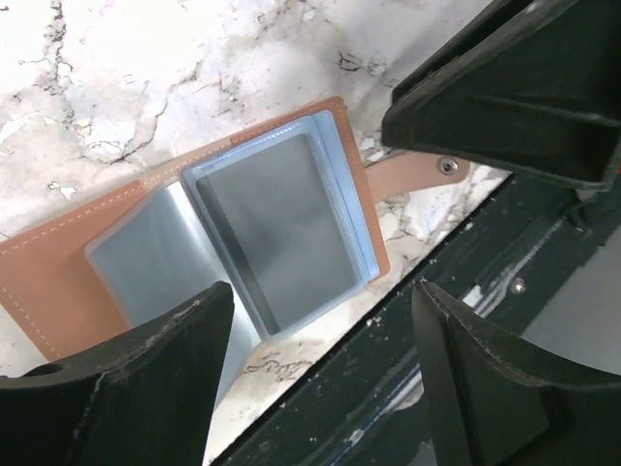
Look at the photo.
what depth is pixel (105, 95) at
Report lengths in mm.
165 millimeters

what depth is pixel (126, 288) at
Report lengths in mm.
144 millimeters

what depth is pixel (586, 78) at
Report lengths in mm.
123 millimeters

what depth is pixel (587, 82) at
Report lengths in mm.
123 millimeters

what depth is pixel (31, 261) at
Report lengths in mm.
148 millimeters

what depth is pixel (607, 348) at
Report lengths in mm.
402 millimeters

